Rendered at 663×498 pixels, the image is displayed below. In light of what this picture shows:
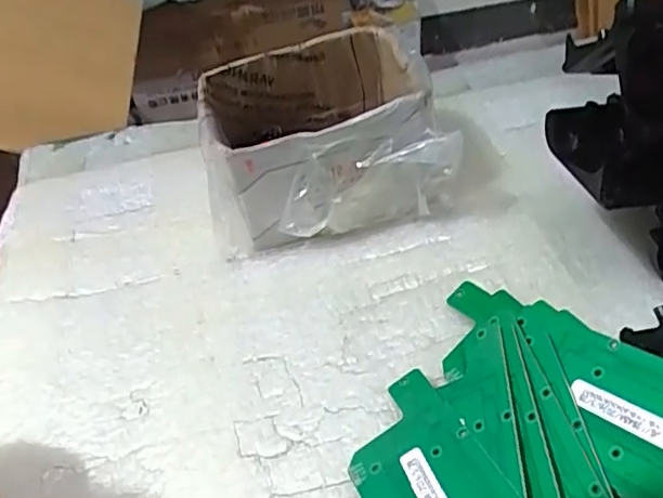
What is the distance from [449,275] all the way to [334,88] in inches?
5.86

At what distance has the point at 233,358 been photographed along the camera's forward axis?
13.50 inches

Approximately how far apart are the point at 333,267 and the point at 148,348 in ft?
0.366

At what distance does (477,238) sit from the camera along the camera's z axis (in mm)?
383

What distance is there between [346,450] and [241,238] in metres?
0.142

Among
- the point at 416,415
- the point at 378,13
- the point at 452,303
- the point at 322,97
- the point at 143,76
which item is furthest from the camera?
the point at 378,13

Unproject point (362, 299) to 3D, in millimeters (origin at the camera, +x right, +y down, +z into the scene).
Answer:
(17, 28, 360)

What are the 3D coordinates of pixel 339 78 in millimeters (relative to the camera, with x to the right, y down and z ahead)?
(5, -113, 431)

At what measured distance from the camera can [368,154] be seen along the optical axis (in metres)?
0.361

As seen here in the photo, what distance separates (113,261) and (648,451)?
0.991 feet

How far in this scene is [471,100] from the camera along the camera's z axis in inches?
19.02

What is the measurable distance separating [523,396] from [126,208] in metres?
0.277

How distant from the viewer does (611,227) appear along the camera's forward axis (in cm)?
38.4

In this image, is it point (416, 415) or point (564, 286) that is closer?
point (416, 415)

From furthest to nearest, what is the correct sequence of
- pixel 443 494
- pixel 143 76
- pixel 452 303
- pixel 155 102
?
1. pixel 155 102
2. pixel 143 76
3. pixel 452 303
4. pixel 443 494

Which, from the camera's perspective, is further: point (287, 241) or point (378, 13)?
point (378, 13)

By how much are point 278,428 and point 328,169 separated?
0.469ft

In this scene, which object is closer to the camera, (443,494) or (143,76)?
(443,494)

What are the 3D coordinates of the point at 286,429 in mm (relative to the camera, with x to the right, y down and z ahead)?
(-22, 86, 313)

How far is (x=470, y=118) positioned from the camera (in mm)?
466

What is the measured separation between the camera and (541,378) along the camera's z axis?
0.932ft

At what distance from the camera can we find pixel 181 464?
30.6cm

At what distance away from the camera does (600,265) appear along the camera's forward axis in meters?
0.371
